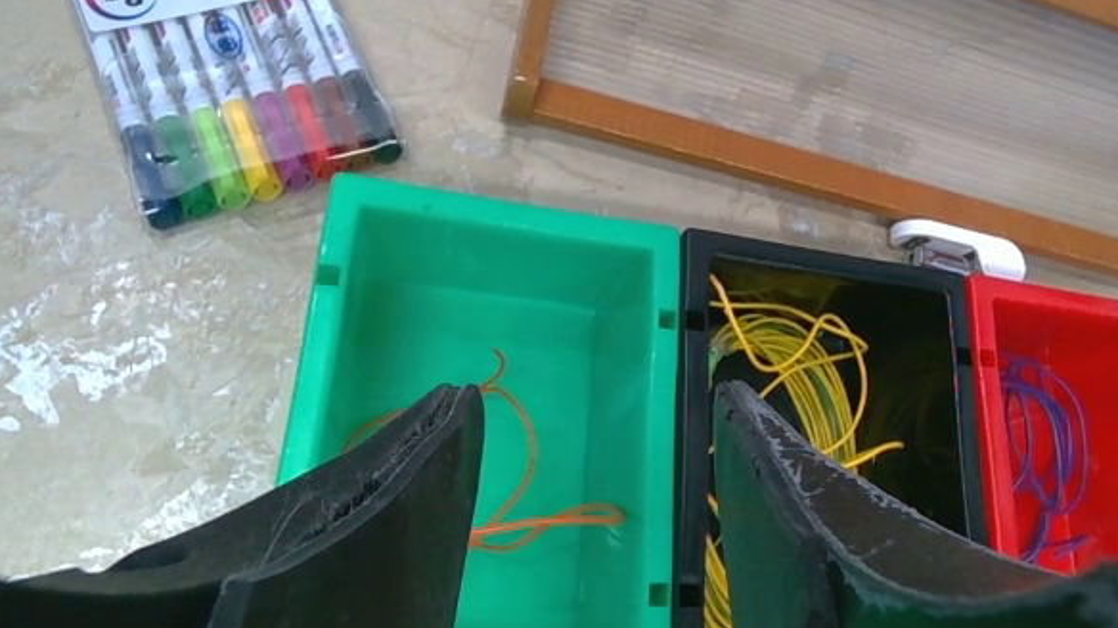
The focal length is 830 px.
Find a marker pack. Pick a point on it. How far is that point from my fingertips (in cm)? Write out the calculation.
Where the fingertips would meet: at (594, 402), depth ~ 14.8 cm
Marker pack: at (245, 106), depth ~ 33.2 cm
Ahead = object depth - fingertip depth = 33.2 - 14.8 = 18.4 cm
Right of the fingertips ~ -15.1 cm
Down from the fingertips ~ -8.8 cm
Total distance = sqrt(ahead**2 + right**2 + down**2) = sqrt(18.4**2 + (-15.1)**2 + (-8.8)**2) = 25.4 cm
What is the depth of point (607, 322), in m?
0.34
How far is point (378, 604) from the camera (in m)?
0.09
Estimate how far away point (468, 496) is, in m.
0.13
